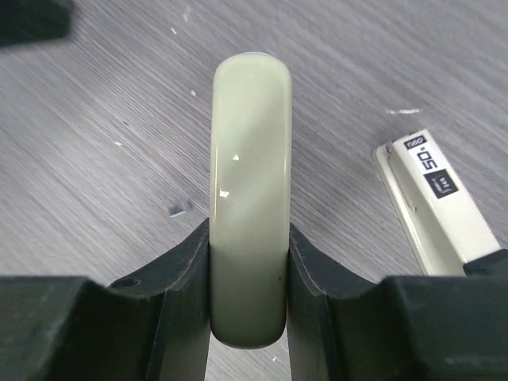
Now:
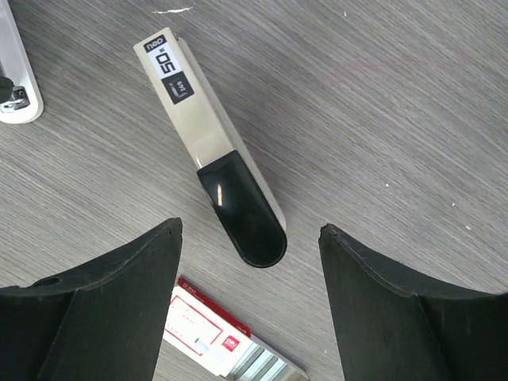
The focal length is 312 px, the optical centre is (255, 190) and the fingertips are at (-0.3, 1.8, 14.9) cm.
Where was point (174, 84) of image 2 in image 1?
[437, 180]
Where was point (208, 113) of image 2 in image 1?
[475, 210]
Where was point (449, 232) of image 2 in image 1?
out of view
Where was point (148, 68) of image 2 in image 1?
[408, 163]
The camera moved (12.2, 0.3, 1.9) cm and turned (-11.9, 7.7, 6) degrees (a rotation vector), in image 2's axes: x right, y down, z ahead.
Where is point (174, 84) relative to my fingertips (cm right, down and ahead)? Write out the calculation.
In image 1: (437, 180)
Lens distortion: small
With the camera's turn undone = (437, 180) rotated by (11.9, -7.7, -6) degrees = (384, 100)
Parallax in x = 384 − 174 = 210 px
Pixels from centre = 384 − 255 = 129 px
Depth = (focal length × move right − pixels from centre × move ahead) ÷ parallax = (312 × 12.2 − 129 × 1.9) ÷ 210 = (3806.4 − 245.1) ÷ 210 = 3561.3 ÷ 210 = 17.0 cm
Right of the camera = (x − centre x) × depth ÷ focal length = (174 − 255) × 17.0 ÷ 312 = -4.4 cm
Down from the camera = (y − centre y) × depth ÷ focal length = (84 − 190) × 17.0 ÷ 312 = -5.8 cm
Offset = (right, down, depth) − fingertips = (-4.4, -5.8, 17.0) − (-0.3, 1.8, 14.9) = (-4.1, -7.6, 2.1) cm
Would closing now pinch that exact spot? no
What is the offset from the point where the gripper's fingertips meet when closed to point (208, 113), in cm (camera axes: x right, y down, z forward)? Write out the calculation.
In image 1: (475, 210)
Lens distortion: small
With the camera's turn undone = (475, 210) rotated by (11.9, -7.7, -6) degrees = (418, 126)
Parallax in x = 418 − 208 = 210 px
Pixels from centre = 418 − 255 = 163 px
Depth = (focal length × move right − pixels from centre × move ahead) ÷ parallax = (312 × 12.2 − 163 × 1.9) ÷ 210 = (3806.4 − 309.7) ÷ 210 = 3496.7 ÷ 210 = 16.7 cm
Right of the camera = (x − centre x) × depth ÷ focal length = (208 − 255) × 16.7 ÷ 312 = -2.5 cm
Down from the camera = (y − centre y) × depth ÷ focal length = (113 − 190) × 16.7 ÷ 312 = -4.1 cm
Offset = (right, down, depth) − fingertips = (-2.5, -4.1, 16.7) − (-0.3, 1.8, 14.9) = (-2.2, -5.9, 1.8) cm
Would closing now pinch that exact spot? no
